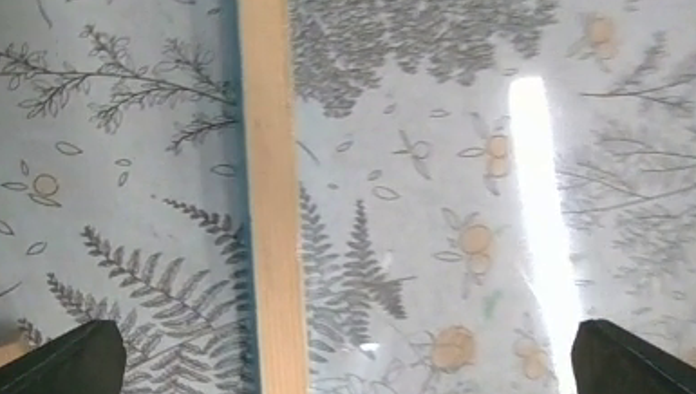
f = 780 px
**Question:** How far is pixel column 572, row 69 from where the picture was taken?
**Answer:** about 302 millimetres

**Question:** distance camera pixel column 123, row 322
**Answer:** about 270 millimetres

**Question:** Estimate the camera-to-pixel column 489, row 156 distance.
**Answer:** about 298 millimetres

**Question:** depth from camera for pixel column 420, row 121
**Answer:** about 289 millimetres

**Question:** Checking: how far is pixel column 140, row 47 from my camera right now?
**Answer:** about 260 millimetres

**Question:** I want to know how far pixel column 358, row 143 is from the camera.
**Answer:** about 284 millimetres

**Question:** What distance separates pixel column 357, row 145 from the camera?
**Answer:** about 284 millimetres

